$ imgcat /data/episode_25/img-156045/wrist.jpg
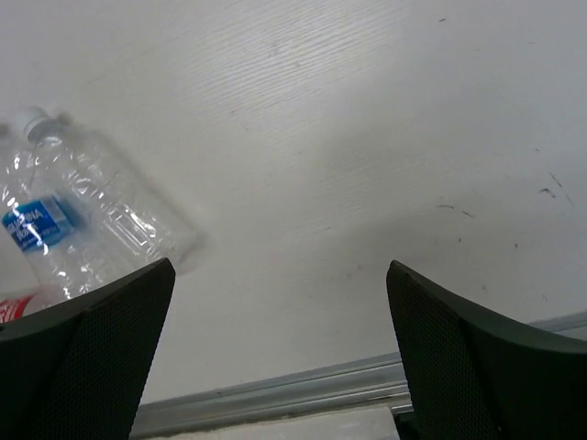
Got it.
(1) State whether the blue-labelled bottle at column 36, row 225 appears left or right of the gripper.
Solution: left
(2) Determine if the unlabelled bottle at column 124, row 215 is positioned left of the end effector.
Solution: yes
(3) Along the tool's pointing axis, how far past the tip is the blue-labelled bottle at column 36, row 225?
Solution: 14.9 centimetres
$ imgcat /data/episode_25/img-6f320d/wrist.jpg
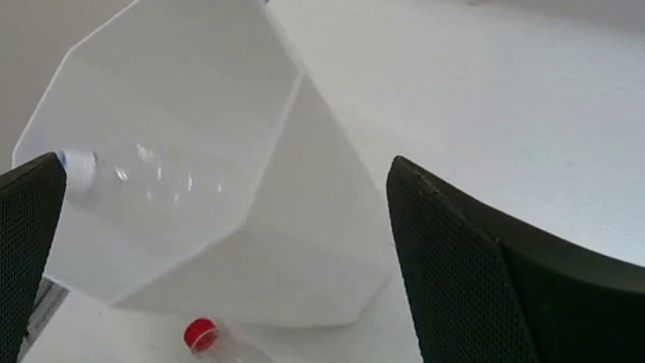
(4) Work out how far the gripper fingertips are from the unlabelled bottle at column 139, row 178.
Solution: 31.8 centimetres
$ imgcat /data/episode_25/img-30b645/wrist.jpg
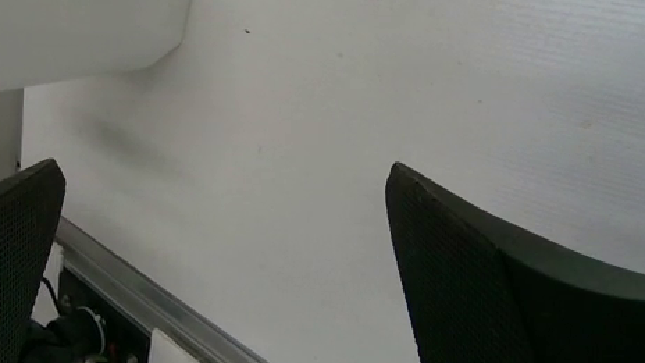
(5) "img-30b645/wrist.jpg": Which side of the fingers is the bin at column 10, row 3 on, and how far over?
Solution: left: 16.7 centimetres
